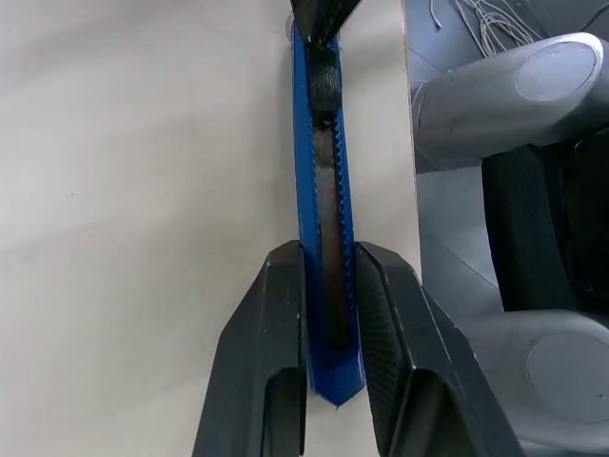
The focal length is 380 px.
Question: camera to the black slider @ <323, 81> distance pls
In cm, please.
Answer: ~10.5 cm

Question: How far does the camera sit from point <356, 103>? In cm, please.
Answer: ~13.0 cm

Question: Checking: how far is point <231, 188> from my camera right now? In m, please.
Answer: ~0.113 m

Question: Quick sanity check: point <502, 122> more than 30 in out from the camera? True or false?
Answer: False

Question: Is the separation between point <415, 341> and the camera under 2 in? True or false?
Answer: False

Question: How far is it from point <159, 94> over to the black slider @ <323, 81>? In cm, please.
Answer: ~5.2 cm

